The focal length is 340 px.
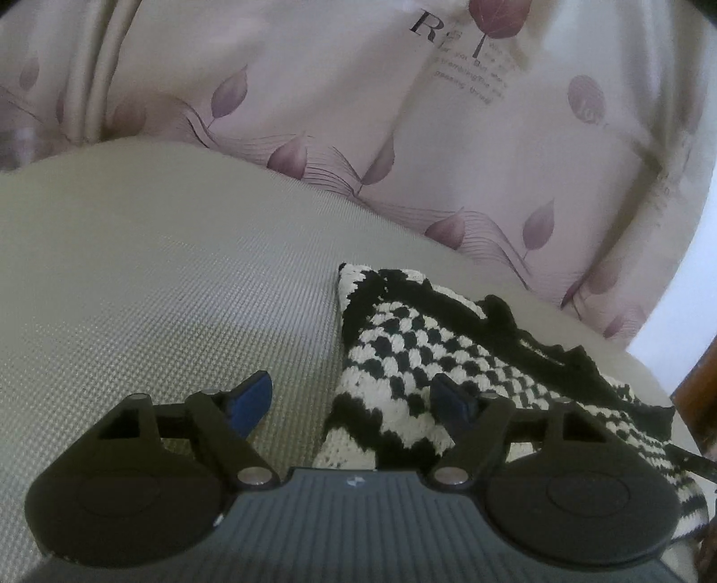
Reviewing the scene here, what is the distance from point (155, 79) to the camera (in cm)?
35.2

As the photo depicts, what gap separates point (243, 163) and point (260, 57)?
0.543 ft

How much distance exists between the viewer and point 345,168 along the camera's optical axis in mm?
451

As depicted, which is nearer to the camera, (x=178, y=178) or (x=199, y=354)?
(x=199, y=354)

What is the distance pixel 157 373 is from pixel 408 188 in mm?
399

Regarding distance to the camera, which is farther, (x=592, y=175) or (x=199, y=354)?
(x=592, y=175)

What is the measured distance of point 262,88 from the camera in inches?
15.74

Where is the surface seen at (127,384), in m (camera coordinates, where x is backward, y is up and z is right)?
(-0.120, -0.037, -0.100)

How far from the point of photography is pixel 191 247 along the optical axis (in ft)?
0.74

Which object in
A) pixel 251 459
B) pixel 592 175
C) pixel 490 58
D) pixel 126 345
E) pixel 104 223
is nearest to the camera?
pixel 251 459

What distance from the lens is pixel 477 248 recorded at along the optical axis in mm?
494

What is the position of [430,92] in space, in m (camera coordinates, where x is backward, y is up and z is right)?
(-0.347, 0.256, 0.095)

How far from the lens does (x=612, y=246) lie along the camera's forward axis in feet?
1.47

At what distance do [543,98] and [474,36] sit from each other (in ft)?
0.48

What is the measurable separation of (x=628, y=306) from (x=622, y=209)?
208 millimetres

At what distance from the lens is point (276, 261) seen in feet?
0.84

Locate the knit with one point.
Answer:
(403, 341)

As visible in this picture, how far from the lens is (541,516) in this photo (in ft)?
0.14
